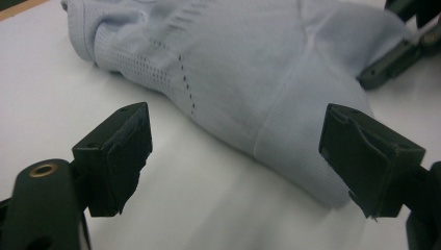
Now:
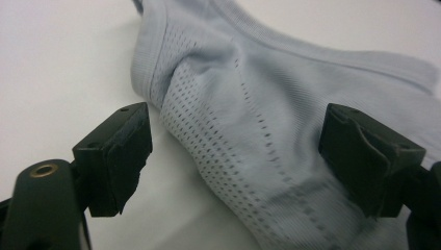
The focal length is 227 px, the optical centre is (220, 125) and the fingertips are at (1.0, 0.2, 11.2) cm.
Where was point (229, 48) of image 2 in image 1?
[133, 13]
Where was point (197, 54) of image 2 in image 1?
[108, 20]
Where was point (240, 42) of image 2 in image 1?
[143, 7]
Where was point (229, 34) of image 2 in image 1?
[134, 5]
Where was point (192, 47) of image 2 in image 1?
[102, 14]
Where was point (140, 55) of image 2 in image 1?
[72, 29]
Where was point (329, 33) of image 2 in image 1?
out of view
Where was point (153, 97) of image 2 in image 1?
[90, 53]
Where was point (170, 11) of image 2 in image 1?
[86, 1]
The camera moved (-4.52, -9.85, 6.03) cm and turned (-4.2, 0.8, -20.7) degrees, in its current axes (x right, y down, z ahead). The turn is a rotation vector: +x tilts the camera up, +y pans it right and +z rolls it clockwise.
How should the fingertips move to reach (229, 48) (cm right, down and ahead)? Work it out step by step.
Same point in image 1: (133, 13)
Lens distortion: small
With the camera's turn undone = (133, 13) rotated by (4.2, -0.8, 20.7) degrees = (176, -35)
Disparity in y = -35 - 48 = -83 px
Pixels from centre = -35 - 125 = -160 px
Depth = (focal length * move down - pixels from centre * move ahead) / disparity = (227 * (-9.85) - (-160) * 6.03) / (-83) = (-2235.95 - (-964.8)) / (-83) = -1271.15 / (-83) = 15.3 cm
Right of the camera = (x - centre x) * depth / focal length = (229 - 220) * 15.3 / 227 = 0.6 cm
Down from the camera = (y - centre y) * depth / focal length = (48 - 125) * 15.3 / 227 = -5.2 cm
From the fingertips = (right, down, depth) - fingertips = (0.6, -5.2, 15.3) - (1.0, 0.2, 11.2) = (-0.4, -5.4, 4.1) cm
Would closing now pinch that exact spot? no
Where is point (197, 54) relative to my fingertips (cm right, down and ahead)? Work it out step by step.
Same point in image 1: (108, 20)
Lens distortion: small
With the camera's turn undone = (108, 20) rotated by (4.2, -0.8, 20.7) degrees = (149, -37)
Disparity in y = -37 - 54 = -91 px
Pixels from centre = -37 - 125 = -162 px
Depth = (focal length * move down - pixels from centre * move ahead) / disparity = (227 * (-9.85) - (-162) * 6.03) / (-91) = (-2235.95 - (-976.86)) / (-91) = -1259.09 / (-91) = 13.8 cm
Right of the camera = (x - centre x) * depth / focal length = (197 - 220) * 13.8 / 227 = -1.4 cm
Down from the camera = (y - centre y) * depth / focal length = (54 - 125) * 13.8 / 227 = -4.3 cm
From the fingertips = (right, down, depth) - fingertips = (-1.4, -4.3, 13.8) - (1.0, 0.2, 11.2) = (-2.4, -4.5, 2.6) cm
Would closing now pinch that exact spot? no
